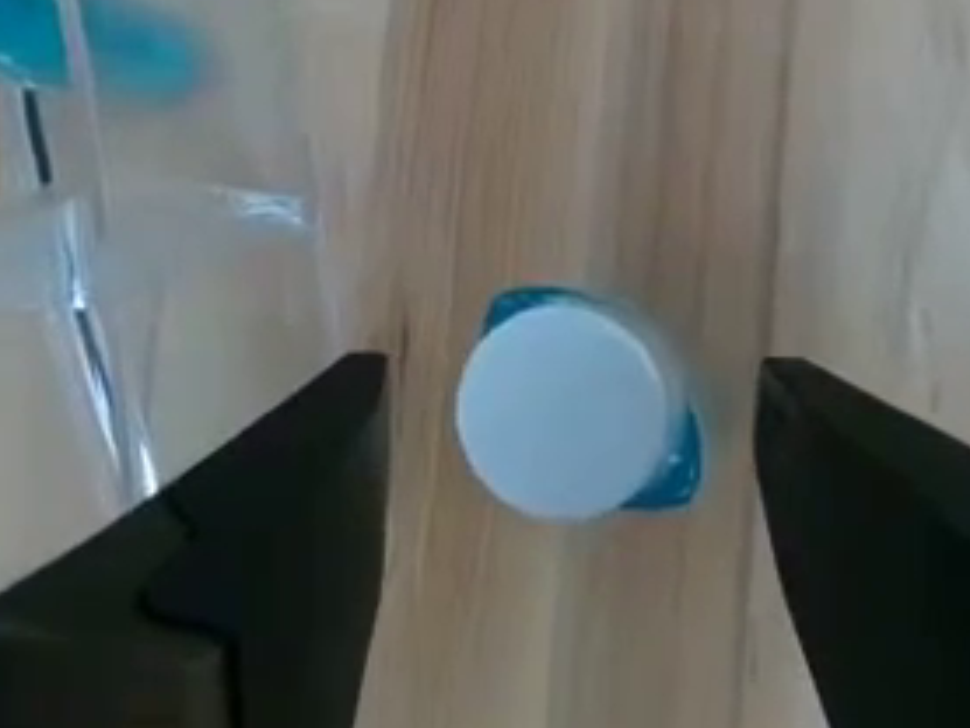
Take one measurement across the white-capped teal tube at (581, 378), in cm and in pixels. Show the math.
Real span: about 2.3 cm
Edge pixels: (581, 292), (581, 519)
Apparent span = 519 - 292 = 227 px
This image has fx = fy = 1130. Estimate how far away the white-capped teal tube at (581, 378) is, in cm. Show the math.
Depth = focal length * real span / apparent span = 1130 * 2.3 / 227 = 11.4 cm
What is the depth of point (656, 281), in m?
0.20
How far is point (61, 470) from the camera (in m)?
0.23
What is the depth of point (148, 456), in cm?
22.6
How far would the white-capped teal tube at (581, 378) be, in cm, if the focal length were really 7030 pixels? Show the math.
Depth = focal length * real span / apparent span = 7030 * 2.3 / 227 = 71.2 cm
